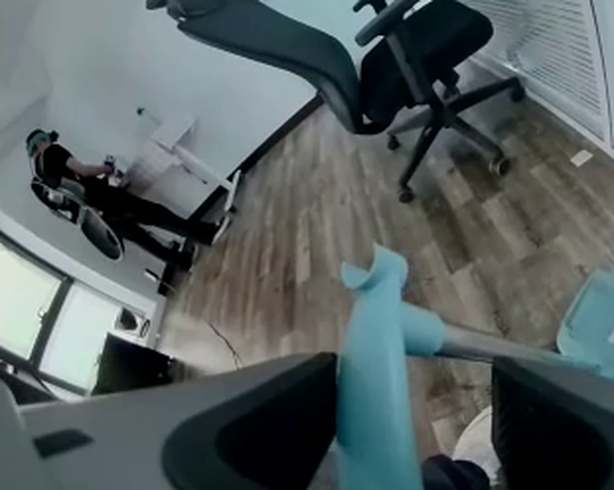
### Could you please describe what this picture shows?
A gripper is at a light blue plastic handle in a room with a wood-look floor, a black office chair and, in the background, a person seated by a white desk.

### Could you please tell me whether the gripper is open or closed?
Partly open, around a blue handle.

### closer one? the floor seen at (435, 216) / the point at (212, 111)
The floor seen at (435, 216).

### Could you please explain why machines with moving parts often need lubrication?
Lubrication reduces friction between moving parts, which limits wear and heat.

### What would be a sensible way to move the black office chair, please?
Hold it firmly by its frame or backrest and roll it slowly on its casters, keeping the path clear.

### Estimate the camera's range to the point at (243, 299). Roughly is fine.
1.8 meters.

